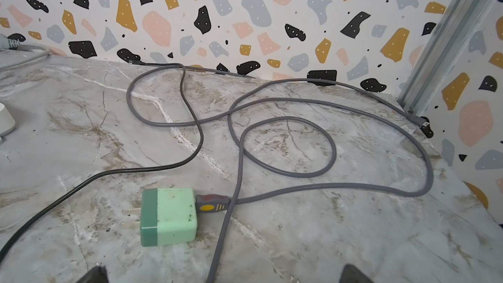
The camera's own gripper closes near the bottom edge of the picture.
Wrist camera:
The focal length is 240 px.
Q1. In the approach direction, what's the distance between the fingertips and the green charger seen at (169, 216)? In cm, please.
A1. 8.3cm.

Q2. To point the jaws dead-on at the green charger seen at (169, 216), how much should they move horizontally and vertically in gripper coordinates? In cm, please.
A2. You'd move 4.5cm to the left and 4.7cm down.

